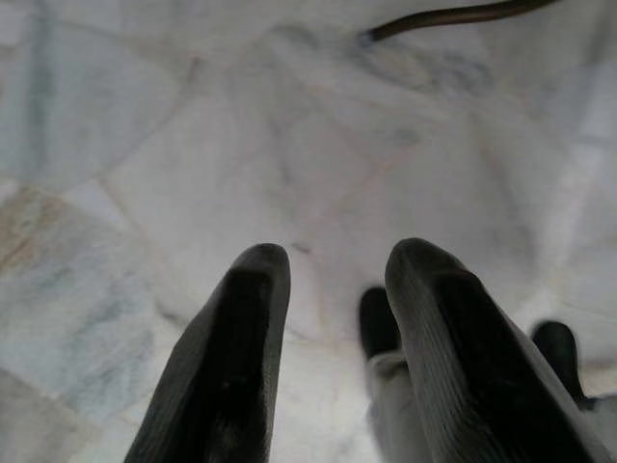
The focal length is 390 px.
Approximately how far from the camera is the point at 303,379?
65.8 cm

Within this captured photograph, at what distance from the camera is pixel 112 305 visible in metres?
0.694

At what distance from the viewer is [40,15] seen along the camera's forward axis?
33.15 inches

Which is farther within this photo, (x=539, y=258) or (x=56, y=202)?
(x=56, y=202)

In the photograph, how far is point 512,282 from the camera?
637 millimetres

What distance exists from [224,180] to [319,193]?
17.1 centimetres

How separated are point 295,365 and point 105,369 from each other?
0.339 meters

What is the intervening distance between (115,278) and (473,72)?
0.729 m

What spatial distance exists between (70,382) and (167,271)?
267mm

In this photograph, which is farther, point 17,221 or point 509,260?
point 17,221

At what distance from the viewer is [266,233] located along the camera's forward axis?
677 mm

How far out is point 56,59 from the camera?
835 mm

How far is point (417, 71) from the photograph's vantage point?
2.222 ft

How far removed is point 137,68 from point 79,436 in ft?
2.347

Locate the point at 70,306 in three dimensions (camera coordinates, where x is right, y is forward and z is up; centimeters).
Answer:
(-43.3, 70.2, -13.6)

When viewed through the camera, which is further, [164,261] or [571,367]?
[164,261]

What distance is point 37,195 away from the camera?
2.448 ft

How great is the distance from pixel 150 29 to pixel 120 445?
2.655 ft

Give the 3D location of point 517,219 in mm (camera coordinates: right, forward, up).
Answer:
(337, 644, 18)

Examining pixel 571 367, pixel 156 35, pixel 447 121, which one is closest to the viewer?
pixel 571 367

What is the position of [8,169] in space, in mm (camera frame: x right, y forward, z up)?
(-606, 779, 122)

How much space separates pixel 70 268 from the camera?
2.315 feet

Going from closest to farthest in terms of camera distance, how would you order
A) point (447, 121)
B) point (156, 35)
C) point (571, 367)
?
point (571, 367) → point (447, 121) → point (156, 35)
